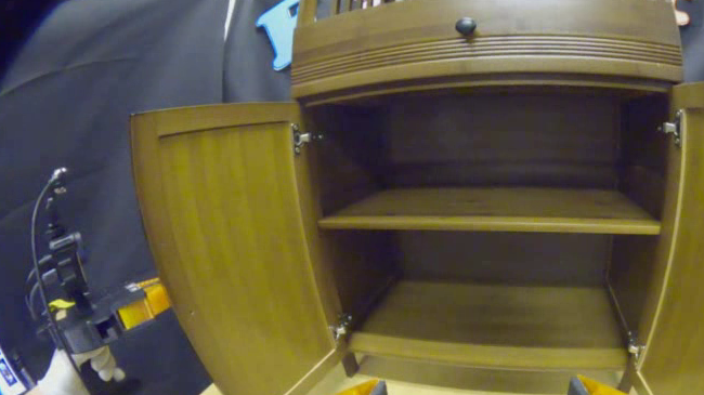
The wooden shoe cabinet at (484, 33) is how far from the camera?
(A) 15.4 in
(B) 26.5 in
(A)
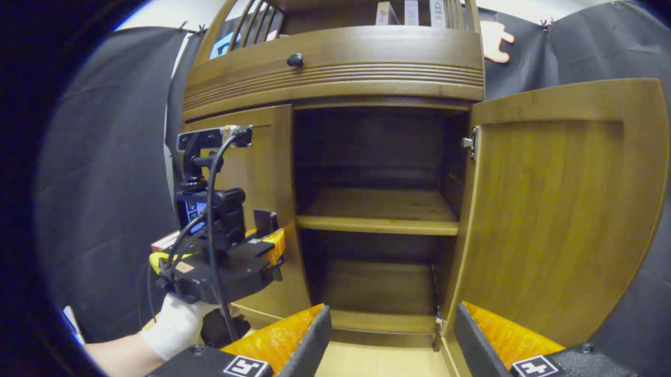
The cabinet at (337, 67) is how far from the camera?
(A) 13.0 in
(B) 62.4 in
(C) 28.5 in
(A)
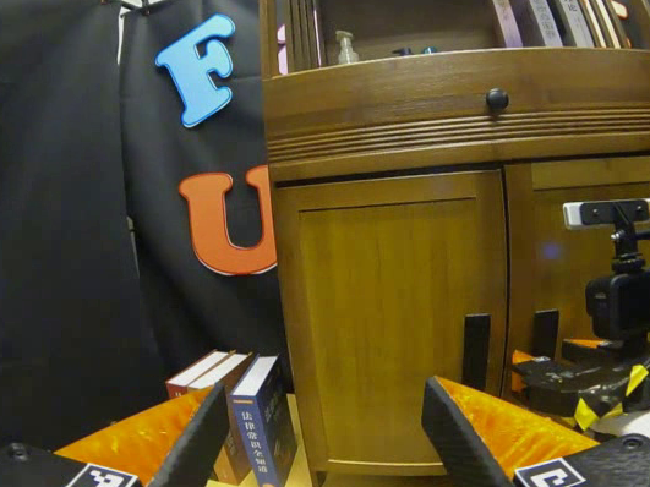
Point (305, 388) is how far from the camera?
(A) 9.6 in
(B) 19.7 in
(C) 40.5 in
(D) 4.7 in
(B)
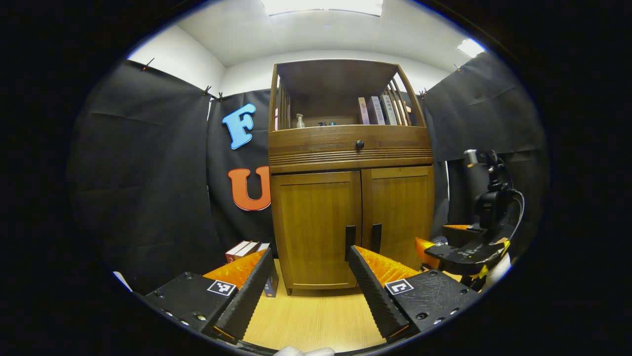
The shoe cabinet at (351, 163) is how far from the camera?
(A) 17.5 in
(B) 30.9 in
(A)
